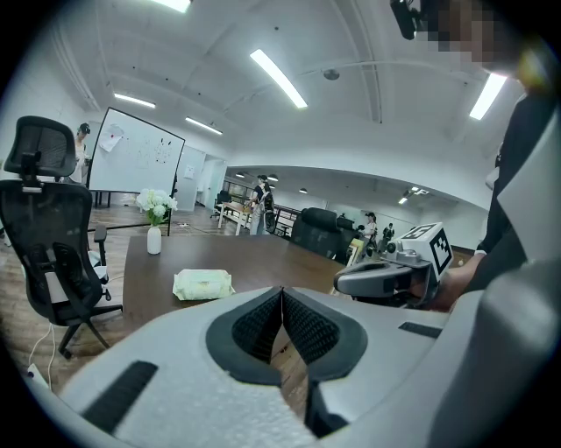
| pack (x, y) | (x=202, y=283) |
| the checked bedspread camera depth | Checked bedspread not found. |
